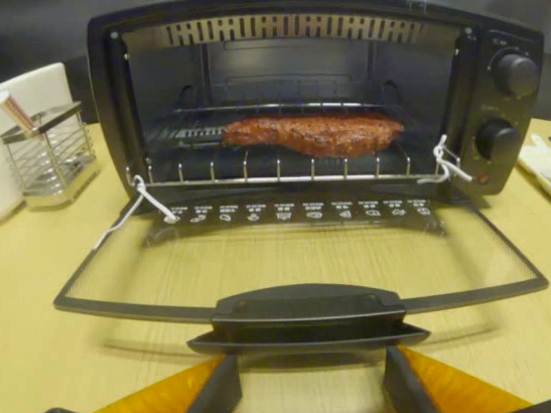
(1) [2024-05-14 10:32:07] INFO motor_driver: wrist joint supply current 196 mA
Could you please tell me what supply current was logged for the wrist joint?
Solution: 196 mA
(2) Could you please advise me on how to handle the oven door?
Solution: Hold it by the handle and move it gently.
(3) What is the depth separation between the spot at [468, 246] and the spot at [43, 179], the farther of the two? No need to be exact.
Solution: about 8 centimetres
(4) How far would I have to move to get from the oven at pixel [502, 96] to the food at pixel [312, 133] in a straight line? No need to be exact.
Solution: about 16 centimetres
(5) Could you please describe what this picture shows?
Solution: A black toaster oven with its door open sits on a light wooden surface, with a piece of browned meat on the rack inside and a gripper's orange and black fingers in the foreground.
